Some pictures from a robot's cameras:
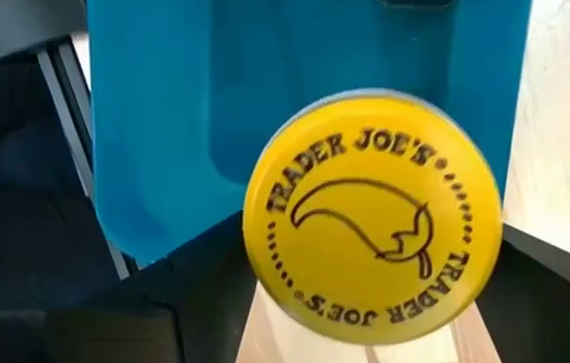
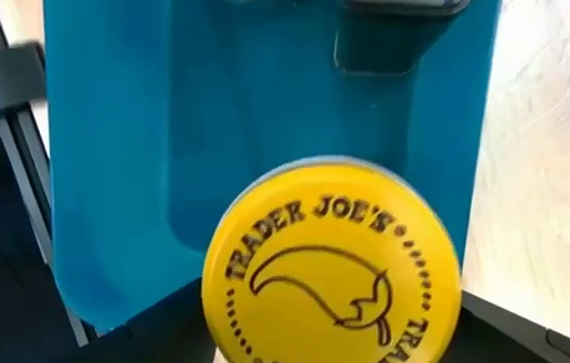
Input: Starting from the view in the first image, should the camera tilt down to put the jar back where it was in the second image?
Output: No
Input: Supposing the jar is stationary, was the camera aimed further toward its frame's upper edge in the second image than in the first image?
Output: Yes
